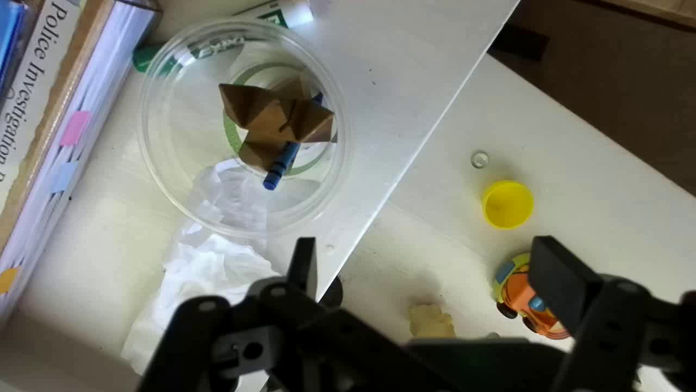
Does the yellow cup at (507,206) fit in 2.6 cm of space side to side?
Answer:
no
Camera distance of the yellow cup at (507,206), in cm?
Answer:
Approximately 51.6 cm.
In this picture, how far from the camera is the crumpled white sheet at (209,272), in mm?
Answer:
Approximately 312 mm.
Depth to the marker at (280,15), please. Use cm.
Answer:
I'd estimate 25.5 cm.
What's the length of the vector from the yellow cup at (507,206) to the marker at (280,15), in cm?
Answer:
roughly 38.1 cm
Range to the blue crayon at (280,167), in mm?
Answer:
I'd estimate 236 mm.
